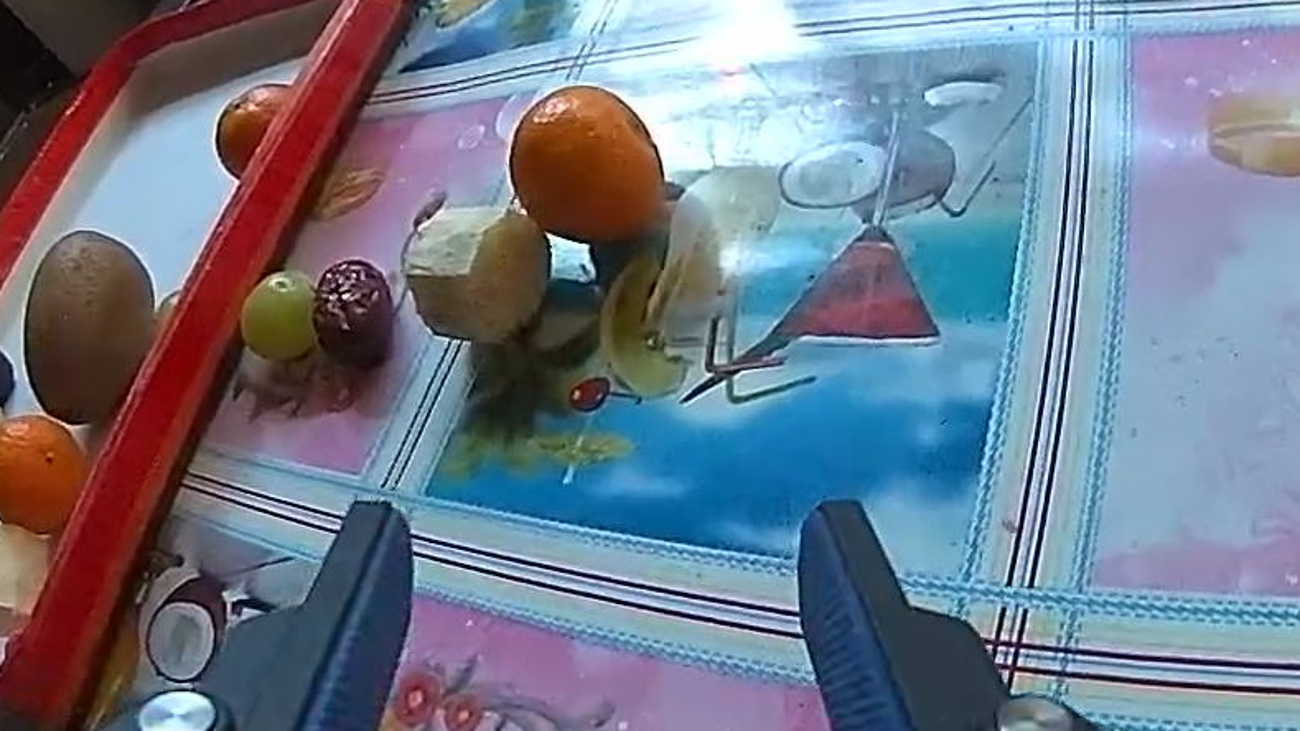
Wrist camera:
**Question:** Would pulling the tray at column 130, row 152 to the left bring it closer to the centre of the photo?
**Answer:** no

**Question:** Suppose a calibration error shifted a marker from the green grape at column 277, row 330 to the tangerine at column 589, row 175. In which direction is the shift, right or left?
**Answer:** right

**Question:** On the horizontal interval spanning the centers of the tangerine at column 589, row 175 and the green grape at column 277, row 330, which end, left or right, is the tangerine at column 589, row 175 at?
**Answer:** right

